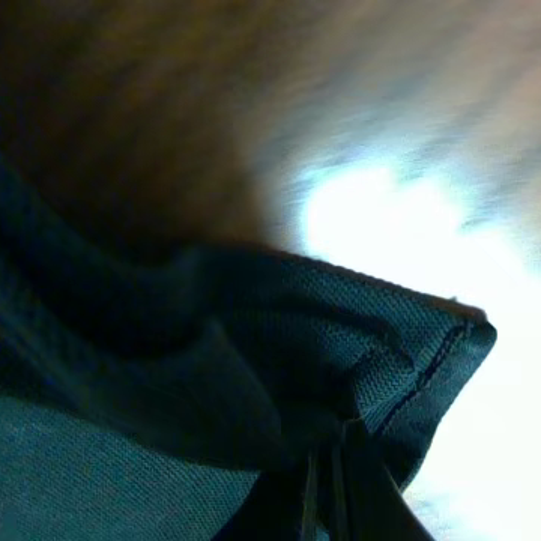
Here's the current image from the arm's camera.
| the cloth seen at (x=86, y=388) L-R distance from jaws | left 3.7 centimetres |
